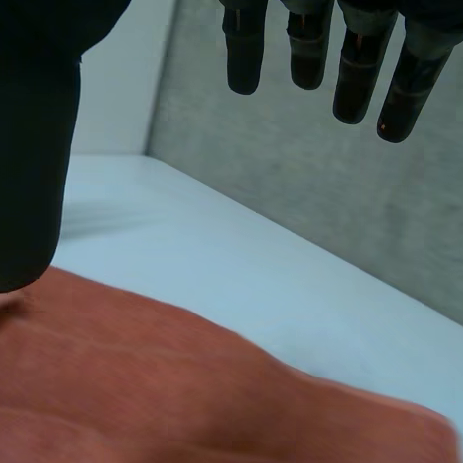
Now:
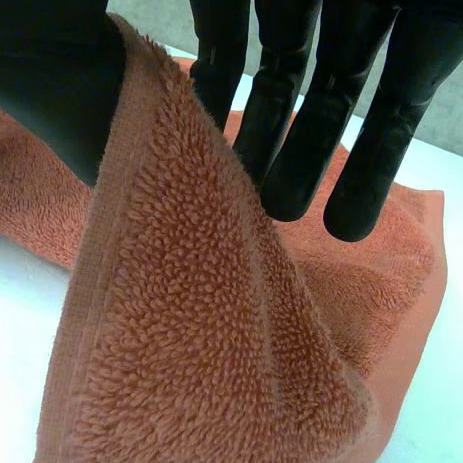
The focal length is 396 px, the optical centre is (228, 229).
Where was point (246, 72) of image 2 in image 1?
[340, 256]
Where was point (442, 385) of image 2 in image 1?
out of view
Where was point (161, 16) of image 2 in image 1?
[263, 192]
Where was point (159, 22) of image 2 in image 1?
[260, 196]
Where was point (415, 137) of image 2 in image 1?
out of view
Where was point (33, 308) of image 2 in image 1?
out of view
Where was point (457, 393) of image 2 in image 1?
out of view
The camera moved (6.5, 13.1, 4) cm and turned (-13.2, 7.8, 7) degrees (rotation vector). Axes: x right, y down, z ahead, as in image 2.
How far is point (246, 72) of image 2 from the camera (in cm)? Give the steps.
In image 1: (340, 256)
Lens distortion: small
Without the rotation = (340, 256) rotated by (13.2, -7.8, -7) degrees = (282, 154)
Parallax in y = 154 − 72 = 82 px
Pixels from centre = 154 − 229 = -75 px
Depth = (focal length × move down − pixels from centre × move ahead) / parallax = (396 × 13.1 − (-75) × 4) / 82 = (5187.6 − (-300)) / 82 = 5487.6 / 82 = 66.9 cm
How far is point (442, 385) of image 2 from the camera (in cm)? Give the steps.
In image 1: out of view, so can't triangulate
Depth by eye ≈ 25.3 cm
